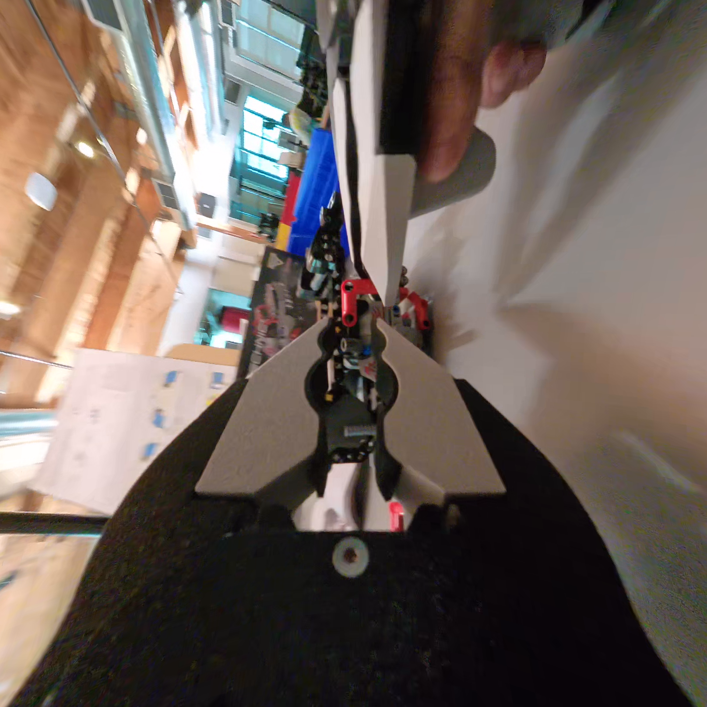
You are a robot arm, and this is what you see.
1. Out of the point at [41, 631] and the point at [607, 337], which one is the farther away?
point at [41, 631]
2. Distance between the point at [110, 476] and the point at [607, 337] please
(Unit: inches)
28.1
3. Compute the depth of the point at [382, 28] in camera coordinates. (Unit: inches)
3.3
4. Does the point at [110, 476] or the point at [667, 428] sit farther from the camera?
point at [110, 476]
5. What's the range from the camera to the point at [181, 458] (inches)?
2.8
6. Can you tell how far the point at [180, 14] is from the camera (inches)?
174.8
